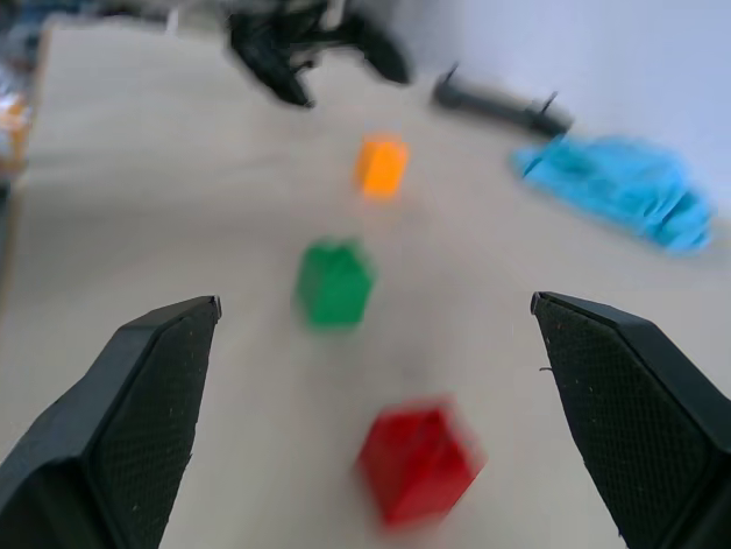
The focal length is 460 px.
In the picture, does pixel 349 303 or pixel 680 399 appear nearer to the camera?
pixel 680 399

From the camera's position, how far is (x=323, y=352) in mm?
242

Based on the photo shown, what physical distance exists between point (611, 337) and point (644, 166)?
0.511 m

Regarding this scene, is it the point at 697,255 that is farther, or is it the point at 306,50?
the point at 697,255

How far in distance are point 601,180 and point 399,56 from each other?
11.55 inches

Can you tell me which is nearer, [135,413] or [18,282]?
[135,413]

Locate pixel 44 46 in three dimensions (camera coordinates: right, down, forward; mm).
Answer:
(-349, -248, 491)

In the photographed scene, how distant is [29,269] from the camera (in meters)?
0.235

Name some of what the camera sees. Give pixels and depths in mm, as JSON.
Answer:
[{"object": "blue cloth", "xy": [625, 185], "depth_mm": 490}]

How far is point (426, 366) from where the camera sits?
25.2 centimetres

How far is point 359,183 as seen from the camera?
40.3 centimetres

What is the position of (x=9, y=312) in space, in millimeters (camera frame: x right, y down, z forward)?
(-166, 18, 212)

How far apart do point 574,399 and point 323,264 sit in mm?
168

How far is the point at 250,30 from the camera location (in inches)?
10.76

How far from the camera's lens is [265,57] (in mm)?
278

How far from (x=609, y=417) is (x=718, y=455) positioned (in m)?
0.019

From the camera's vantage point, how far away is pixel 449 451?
0.550 feet

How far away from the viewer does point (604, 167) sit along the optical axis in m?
0.503
